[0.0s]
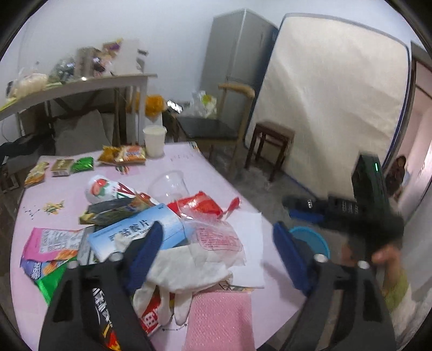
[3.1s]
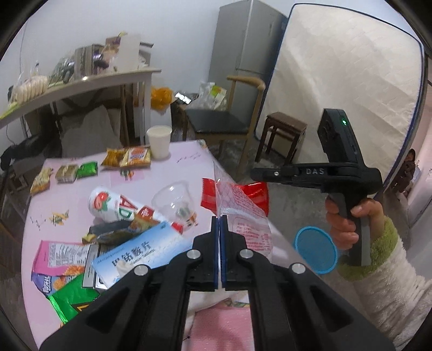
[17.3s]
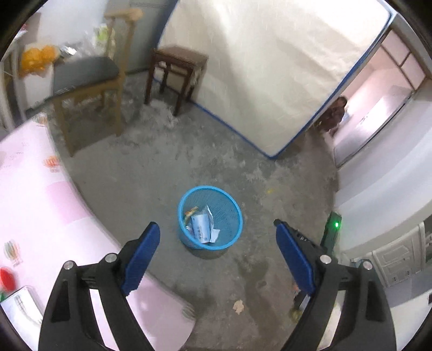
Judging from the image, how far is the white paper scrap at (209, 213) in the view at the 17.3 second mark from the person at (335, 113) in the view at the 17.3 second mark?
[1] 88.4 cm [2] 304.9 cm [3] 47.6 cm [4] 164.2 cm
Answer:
2
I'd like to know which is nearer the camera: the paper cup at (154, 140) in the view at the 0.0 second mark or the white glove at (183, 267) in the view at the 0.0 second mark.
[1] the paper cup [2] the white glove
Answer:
2
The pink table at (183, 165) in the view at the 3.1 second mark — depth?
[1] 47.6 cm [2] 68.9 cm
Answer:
1
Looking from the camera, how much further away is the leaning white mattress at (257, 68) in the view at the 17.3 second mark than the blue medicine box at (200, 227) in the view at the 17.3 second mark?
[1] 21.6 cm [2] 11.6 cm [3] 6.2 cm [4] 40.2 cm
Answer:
1
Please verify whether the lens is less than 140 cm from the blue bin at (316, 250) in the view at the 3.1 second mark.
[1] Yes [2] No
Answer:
1
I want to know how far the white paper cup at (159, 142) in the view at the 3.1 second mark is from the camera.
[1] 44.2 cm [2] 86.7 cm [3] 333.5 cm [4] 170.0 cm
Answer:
1
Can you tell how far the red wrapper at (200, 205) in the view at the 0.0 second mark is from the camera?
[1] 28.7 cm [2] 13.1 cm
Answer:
1
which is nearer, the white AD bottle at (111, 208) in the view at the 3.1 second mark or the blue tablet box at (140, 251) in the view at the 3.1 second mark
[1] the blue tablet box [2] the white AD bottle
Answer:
1
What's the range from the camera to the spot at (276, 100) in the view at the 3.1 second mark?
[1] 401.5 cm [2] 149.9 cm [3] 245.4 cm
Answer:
2
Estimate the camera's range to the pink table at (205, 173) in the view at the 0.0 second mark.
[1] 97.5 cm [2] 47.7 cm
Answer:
2
